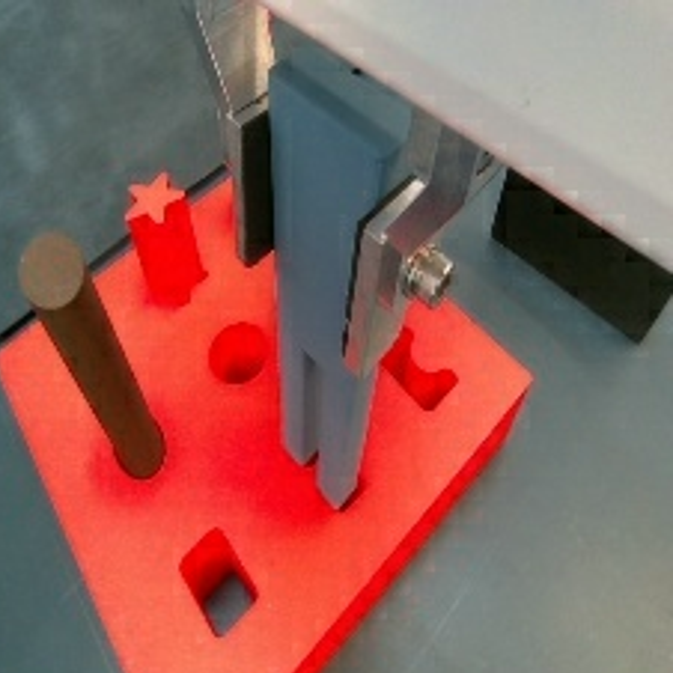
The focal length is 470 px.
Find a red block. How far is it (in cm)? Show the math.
Location: (159, 221)
Edges: (139, 250), (193, 232)
Span in pixels = √((193 - 139)² + (250 - 232)²) = 57 px
Real span ≈ 3.3 cm
Depth = focal length × real span / span in pixels = 470 × 3.3 / 57 = 27.2 cm
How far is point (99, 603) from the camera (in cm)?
21.9
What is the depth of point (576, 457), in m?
0.284
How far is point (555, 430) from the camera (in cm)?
29.3
